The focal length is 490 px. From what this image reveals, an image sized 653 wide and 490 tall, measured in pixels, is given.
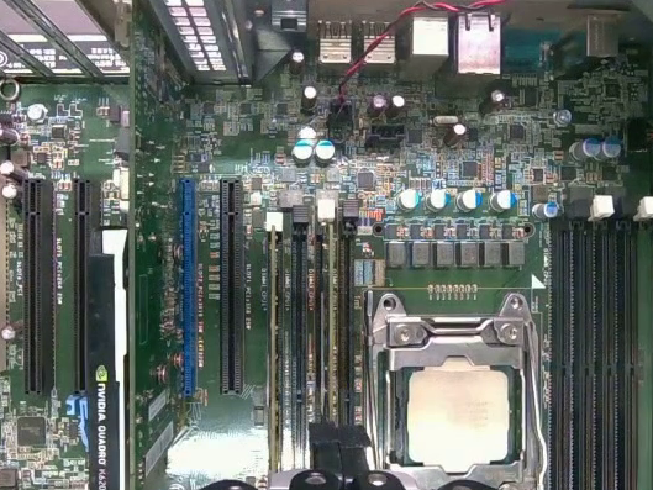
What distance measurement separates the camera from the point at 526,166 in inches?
8.67

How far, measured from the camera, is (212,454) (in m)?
0.206

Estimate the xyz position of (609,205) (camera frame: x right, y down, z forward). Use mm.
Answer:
(115, -16, 203)

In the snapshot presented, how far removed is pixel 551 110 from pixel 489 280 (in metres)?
0.081

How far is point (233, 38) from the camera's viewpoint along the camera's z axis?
0.172 metres

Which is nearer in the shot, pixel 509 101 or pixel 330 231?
pixel 330 231

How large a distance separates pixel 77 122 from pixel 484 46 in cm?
17.0

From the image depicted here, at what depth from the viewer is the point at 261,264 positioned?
0.210 meters

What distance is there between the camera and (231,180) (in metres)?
0.201

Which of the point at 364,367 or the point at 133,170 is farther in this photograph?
the point at 364,367

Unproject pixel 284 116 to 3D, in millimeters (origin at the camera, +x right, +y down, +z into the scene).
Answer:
(-18, -56, 213)

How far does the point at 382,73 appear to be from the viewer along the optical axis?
0.210m

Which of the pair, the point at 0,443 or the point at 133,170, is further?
the point at 0,443

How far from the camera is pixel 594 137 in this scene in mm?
223

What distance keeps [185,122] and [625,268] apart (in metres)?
0.201

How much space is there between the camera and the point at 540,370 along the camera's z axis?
218mm

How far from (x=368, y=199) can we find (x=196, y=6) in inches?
4.03
